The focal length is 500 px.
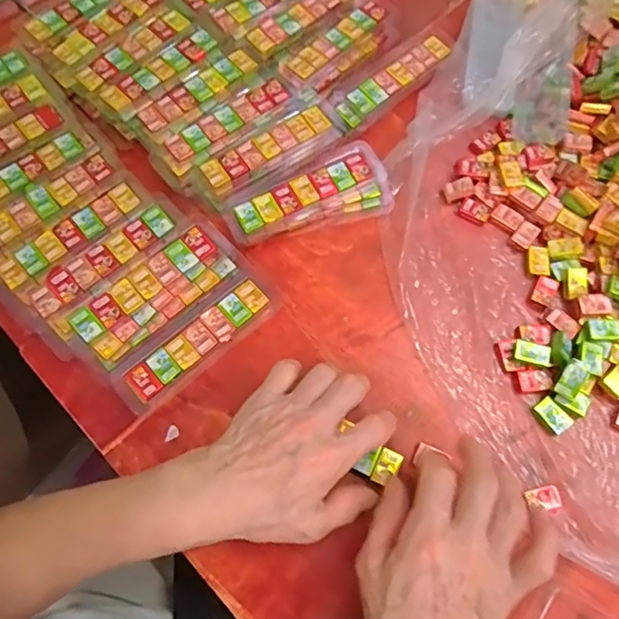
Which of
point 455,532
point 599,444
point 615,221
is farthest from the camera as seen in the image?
point 615,221

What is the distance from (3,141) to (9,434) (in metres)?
0.27

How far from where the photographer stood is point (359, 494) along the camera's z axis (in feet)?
1.08

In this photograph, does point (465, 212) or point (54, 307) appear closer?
point (54, 307)

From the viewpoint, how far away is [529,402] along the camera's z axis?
1.264 feet

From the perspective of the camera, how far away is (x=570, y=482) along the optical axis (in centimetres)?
36.1

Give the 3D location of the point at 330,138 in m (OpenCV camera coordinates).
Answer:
(0.019, -0.155, 0.454)

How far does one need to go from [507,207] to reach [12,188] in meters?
0.42

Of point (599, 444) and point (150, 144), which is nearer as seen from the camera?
point (599, 444)

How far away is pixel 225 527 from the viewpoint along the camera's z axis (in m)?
0.29

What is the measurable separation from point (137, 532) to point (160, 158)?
0.989 feet

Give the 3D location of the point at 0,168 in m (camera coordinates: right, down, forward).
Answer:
(-0.261, -0.119, 0.423)

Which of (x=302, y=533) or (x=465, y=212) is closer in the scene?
(x=302, y=533)

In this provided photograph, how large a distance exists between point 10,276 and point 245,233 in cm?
18.5

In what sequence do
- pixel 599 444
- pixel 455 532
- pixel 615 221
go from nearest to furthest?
pixel 455 532 < pixel 599 444 < pixel 615 221

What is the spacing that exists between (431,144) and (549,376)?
0.22 meters

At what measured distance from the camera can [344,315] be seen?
41.1 cm

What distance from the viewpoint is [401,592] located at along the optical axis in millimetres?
275

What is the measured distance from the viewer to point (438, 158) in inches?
18.13

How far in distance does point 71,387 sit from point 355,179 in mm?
283

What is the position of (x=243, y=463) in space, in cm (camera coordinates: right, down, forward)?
(-4.0, 9.4, 30.5)

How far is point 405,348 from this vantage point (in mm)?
399

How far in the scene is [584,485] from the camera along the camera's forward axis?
361 mm
